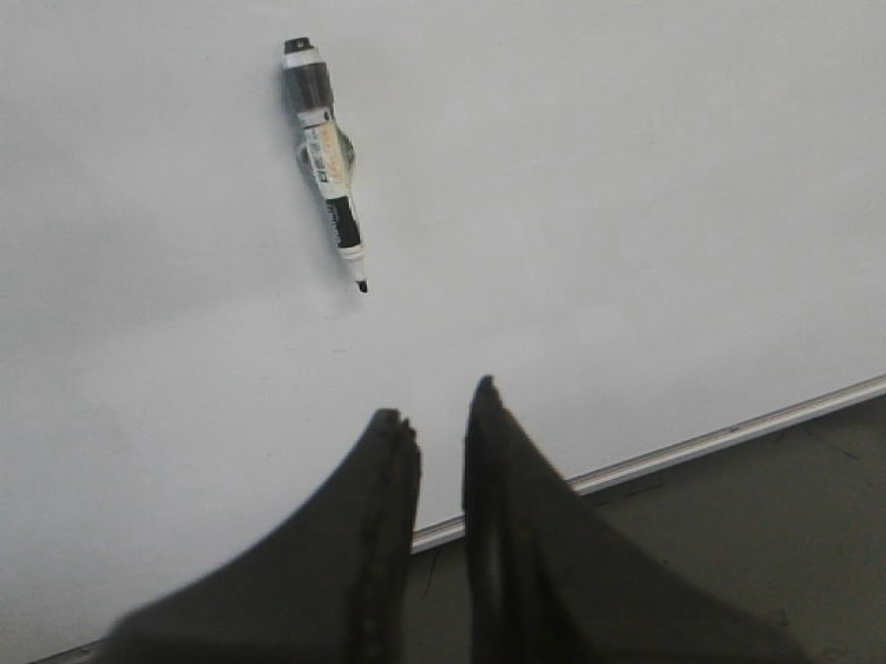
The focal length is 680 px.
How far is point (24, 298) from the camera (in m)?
0.371
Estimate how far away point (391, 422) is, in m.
0.114
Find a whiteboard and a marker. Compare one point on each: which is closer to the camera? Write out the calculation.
Whiteboard: at (623, 209), depth ≈ 42.7 cm
Marker: at (327, 158), depth ≈ 35.4 cm
Depths: 35.4 < 42.7
Answer: marker
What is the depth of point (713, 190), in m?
0.435
